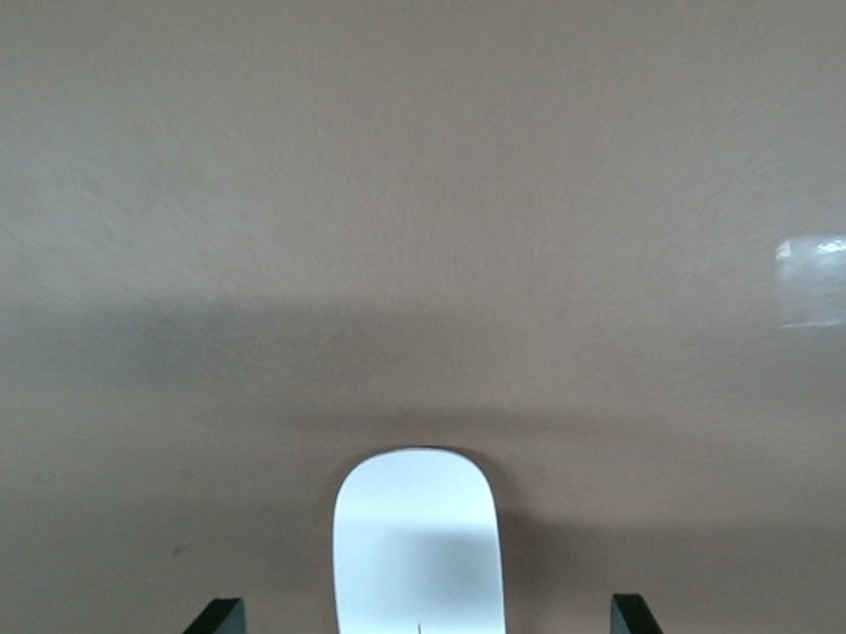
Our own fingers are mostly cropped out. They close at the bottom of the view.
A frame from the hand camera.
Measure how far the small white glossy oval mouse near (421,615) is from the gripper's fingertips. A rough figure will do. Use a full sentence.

The gap from the gripper tips to the small white glossy oval mouse near (421,615) is around 7 centimeters.

